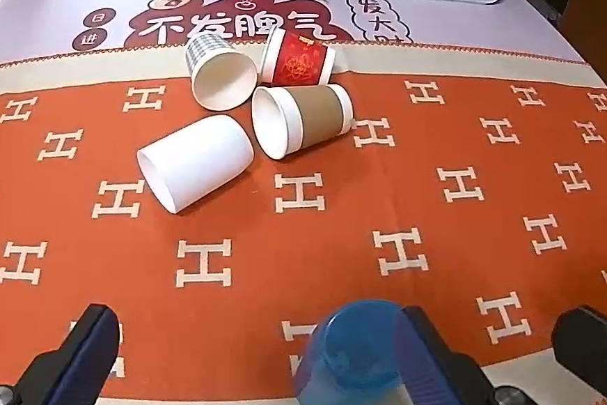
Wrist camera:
<question>If the gripper picked up the translucent blue plastic cup at pixel 347,367, would it bring it closer to the camera or farther from the camera to place it at the brown paper cup at pixel 293,118?</question>
<answer>farther</answer>
<question>Robot gripper fingers open to 100 mm: is the brown paper cup at pixel 293,118 too wide to fit between them? Answer yes or no.</question>
<answer>No</answer>
<question>What vertical direction in the picture is the translucent blue plastic cup at pixel 347,367 from the brown paper cup at pixel 293,118, up or down?</question>
<answer>down</answer>
